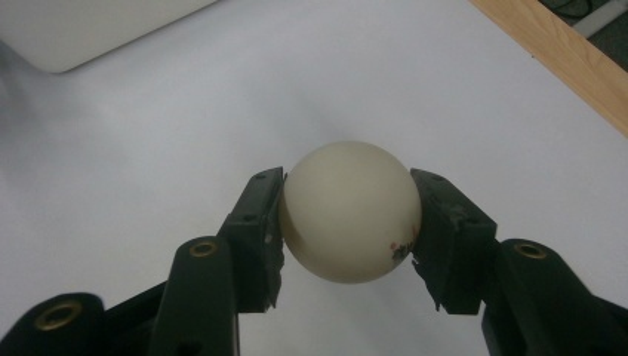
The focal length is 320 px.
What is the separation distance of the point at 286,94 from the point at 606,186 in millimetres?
284

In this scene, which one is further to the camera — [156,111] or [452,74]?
[452,74]

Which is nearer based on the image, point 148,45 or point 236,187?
point 236,187

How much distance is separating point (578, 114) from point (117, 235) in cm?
40.1

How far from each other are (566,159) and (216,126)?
0.985 feet

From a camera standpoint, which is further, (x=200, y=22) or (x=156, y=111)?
(x=200, y=22)

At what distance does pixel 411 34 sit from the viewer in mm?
311

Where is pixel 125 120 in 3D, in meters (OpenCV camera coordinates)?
(-0.150, -0.045, 0.255)

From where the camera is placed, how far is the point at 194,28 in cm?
29.1

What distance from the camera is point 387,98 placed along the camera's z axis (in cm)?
28.4

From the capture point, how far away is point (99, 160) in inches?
9.52

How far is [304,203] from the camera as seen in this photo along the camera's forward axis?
0.074 metres

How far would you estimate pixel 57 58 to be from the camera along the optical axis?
9.63 inches

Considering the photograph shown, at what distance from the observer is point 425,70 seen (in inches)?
11.74

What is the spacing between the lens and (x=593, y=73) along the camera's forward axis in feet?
1.097

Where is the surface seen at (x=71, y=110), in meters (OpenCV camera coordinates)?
(-0.192, -0.053, 0.253)

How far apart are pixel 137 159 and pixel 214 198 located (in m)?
0.067

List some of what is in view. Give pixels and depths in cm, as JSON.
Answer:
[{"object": "cream-white ball", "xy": [350, 212], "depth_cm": 7.0}]
